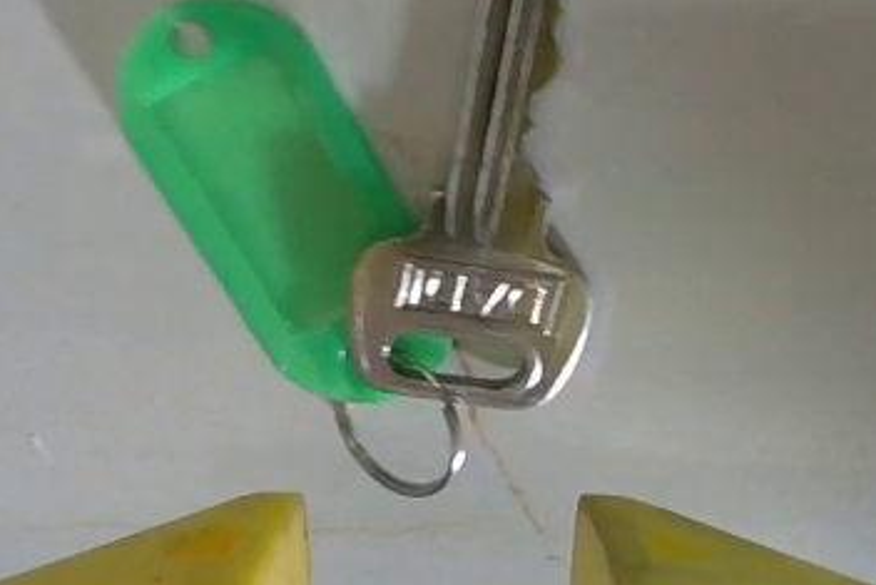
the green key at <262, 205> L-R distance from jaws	left: 0.02 meters
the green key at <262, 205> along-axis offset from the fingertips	0.02 meters
